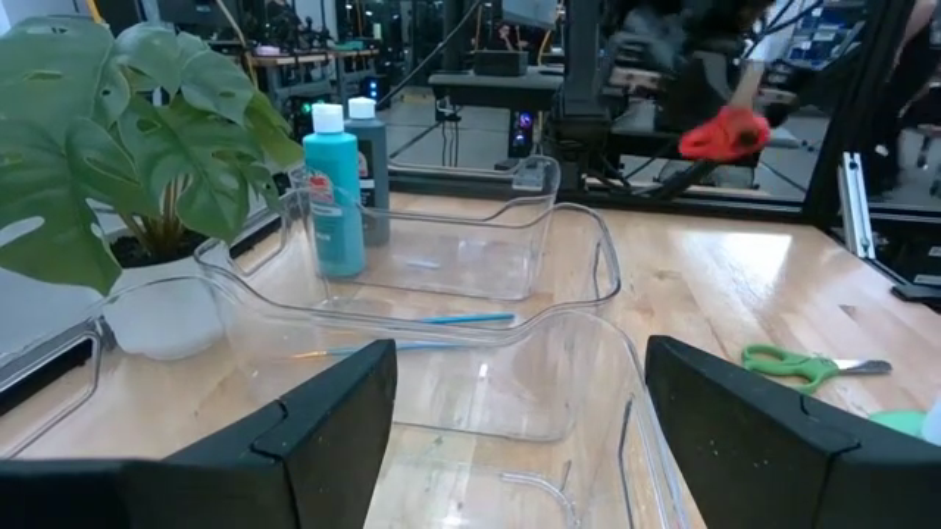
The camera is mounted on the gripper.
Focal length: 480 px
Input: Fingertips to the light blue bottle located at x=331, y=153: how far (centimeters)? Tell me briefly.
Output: I'd put it at 37.3 centimetres.
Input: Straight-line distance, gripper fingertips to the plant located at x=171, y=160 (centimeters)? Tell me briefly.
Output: The plant located at x=171, y=160 is 24.5 centimetres away.
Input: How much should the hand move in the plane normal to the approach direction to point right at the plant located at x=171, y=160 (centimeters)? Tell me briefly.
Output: Shift 17.8 centimetres left and 2.3 centimetres up.
